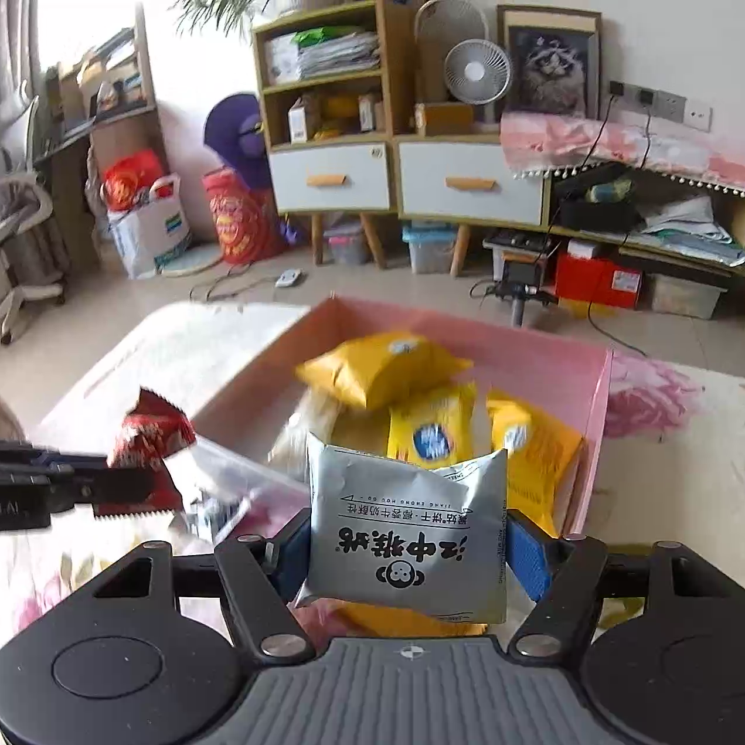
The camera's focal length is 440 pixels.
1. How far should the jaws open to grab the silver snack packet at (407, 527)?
5.6 centimetres
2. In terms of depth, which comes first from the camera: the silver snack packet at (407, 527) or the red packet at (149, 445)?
The silver snack packet
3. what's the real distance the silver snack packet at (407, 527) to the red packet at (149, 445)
14.4 centimetres
